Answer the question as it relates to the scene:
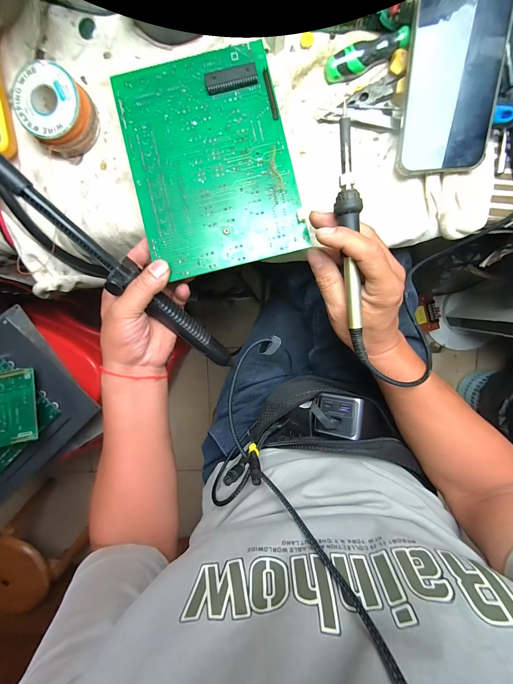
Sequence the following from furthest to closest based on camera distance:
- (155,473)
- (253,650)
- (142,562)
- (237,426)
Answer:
(237,426) > (155,473) > (142,562) > (253,650)

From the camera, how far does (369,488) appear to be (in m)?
0.275

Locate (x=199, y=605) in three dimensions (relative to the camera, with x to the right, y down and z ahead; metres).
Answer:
(-0.038, 0.176, 0.183)

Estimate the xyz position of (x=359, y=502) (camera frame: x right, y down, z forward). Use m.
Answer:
(0.098, 0.153, 0.260)

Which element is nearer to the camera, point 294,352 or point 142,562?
point 142,562

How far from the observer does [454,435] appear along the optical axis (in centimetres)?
29.4

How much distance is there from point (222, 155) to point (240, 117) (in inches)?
1.65

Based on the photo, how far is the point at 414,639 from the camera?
15.5cm

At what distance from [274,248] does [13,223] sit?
0.300 m

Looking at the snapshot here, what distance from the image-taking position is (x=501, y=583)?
0.182 metres

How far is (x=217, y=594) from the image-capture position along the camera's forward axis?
0.616ft

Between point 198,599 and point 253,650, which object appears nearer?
point 253,650

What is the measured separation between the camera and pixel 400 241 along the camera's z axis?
311 millimetres

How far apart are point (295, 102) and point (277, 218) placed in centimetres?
12.4

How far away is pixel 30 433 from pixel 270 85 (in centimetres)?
57.7

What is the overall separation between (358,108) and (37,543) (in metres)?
1.532

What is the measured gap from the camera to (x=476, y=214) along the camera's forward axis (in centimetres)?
29.2

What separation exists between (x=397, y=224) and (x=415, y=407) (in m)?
0.203

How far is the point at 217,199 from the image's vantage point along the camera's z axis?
10.86 inches

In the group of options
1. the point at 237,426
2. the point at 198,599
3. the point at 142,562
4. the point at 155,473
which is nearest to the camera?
the point at 198,599

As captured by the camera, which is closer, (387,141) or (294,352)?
(387,141)

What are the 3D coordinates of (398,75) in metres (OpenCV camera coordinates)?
(0.139, -0.261, 0.268)

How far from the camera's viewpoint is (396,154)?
28.2 cm
